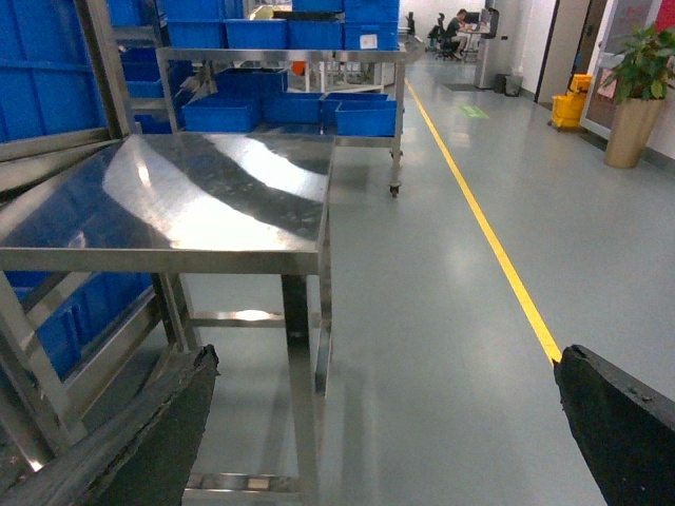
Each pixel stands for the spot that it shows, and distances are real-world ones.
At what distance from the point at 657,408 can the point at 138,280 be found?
1523 millimetres

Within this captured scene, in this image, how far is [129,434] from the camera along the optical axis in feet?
0.226

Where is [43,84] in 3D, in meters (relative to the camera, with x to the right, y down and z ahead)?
(-0.647, -0.381, 0.911)

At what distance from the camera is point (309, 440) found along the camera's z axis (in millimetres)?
801

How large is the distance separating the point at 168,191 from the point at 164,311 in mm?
721

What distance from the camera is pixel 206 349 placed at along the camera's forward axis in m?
0.095

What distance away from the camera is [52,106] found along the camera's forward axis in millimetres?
940

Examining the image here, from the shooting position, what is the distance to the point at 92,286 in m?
1.127

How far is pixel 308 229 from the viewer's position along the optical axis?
63.2cm

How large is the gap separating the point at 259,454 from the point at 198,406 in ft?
3.957

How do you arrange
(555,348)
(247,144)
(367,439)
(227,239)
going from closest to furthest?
(227,239) < (247,144) < (367,439) < (555,348)

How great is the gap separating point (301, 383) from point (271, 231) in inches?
10.58

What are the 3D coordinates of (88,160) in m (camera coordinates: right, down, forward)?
(-0.560, -0.221, 0.923)

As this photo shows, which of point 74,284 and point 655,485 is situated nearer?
point 655,485

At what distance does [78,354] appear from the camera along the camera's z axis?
3.511 ft

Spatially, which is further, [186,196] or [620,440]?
[186,196]

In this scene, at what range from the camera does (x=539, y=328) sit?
64.72 inches
